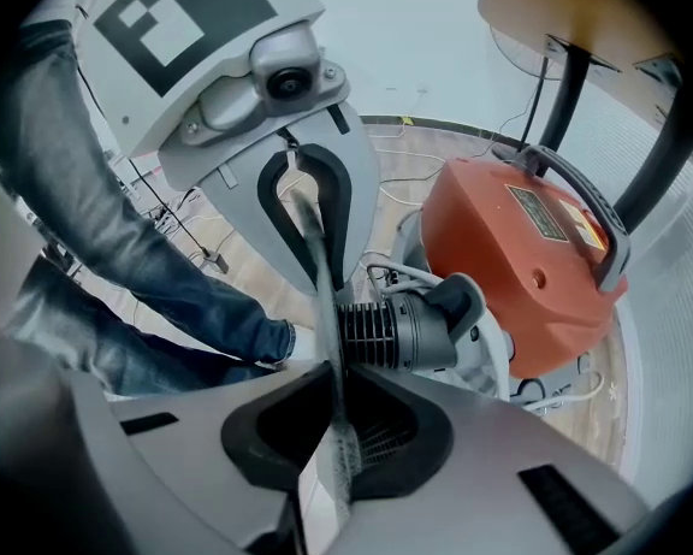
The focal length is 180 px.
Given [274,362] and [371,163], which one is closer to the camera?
[371,163]

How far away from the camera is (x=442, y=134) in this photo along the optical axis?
1182 mm

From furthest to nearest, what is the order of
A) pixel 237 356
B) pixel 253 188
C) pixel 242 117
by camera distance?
1. pixel 237 356
2. pixel 253 188
3. pixel 242 117

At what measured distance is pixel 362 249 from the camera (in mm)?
119

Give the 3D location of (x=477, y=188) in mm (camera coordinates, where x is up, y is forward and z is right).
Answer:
(64, 106, 94)

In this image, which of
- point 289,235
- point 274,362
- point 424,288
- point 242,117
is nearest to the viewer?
point 242,117

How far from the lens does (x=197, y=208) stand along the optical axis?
3.148 feet

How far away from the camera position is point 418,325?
0.11m

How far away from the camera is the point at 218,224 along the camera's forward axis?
0.82 m

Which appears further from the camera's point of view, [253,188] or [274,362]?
[274,362]

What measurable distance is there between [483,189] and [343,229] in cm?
10.7

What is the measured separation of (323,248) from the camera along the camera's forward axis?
12.2cm

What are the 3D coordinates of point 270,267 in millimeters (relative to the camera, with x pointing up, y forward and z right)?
(35, 637, -283)

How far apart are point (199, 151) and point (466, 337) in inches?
7.44

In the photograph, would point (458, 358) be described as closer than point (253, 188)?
No

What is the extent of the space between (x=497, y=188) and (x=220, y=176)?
0.19 metres

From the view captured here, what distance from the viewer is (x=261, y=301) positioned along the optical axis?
1.887 ft

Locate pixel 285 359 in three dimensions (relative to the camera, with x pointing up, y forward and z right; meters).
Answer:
(-0.230, 0.468, -0.169)

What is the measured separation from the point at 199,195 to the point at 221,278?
0.97 metres

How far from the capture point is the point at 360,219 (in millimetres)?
108

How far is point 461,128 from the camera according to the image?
117.5 cm

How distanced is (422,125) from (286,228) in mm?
1906

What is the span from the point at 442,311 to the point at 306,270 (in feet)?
0.30
